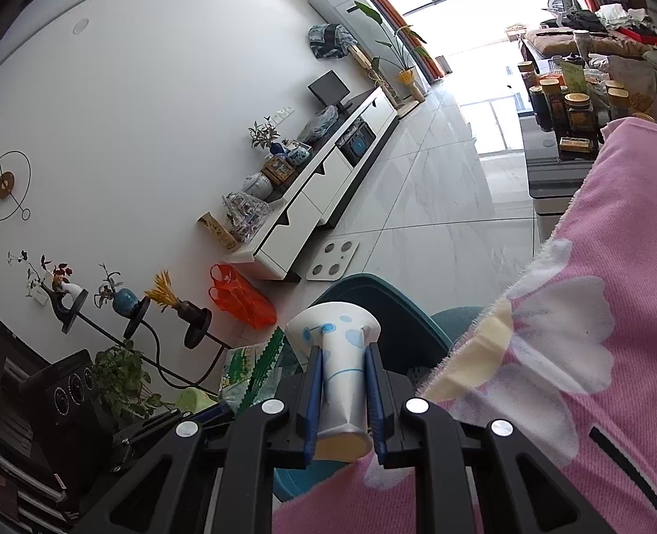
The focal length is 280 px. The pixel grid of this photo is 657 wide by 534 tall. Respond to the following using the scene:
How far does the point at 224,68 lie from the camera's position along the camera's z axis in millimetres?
1499

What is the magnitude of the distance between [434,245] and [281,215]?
0.786 m

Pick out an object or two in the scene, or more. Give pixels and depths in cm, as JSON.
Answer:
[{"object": "flattened paper cup", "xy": [339, 362], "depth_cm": 10.6}]

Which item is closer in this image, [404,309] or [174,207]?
[404,309]

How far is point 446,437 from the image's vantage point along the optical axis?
0.058 meters

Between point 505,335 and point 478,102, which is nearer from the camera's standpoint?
point 505,335

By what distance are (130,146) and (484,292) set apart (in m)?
1.821

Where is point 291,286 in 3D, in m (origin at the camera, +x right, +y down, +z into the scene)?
(-0.204, 0.107, 1.560)

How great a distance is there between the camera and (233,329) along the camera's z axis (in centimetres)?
155.5

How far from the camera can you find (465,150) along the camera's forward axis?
1409 mm

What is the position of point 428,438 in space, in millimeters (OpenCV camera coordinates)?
(25, 44, 59)

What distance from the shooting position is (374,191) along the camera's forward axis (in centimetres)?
170.2

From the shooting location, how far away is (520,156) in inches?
43.37

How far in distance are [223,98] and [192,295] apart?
127.0 centimetres

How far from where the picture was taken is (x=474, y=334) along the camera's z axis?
12.2 centimetres

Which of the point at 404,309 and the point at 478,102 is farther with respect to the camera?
the point at 478,102

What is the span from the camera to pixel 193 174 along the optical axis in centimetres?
143.1

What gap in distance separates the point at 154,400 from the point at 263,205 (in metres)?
1.166
